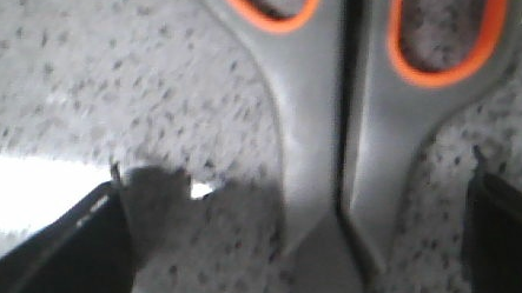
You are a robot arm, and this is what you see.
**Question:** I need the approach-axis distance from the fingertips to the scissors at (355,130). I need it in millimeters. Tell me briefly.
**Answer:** The along-axis distance from the fingertips to the scissors at (355,130) works out to 9 millimeters.

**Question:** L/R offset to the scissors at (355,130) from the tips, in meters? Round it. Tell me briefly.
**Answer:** The off-center distance of the scissors at (355,130) from the gripper centerline is 0.01 meters right.

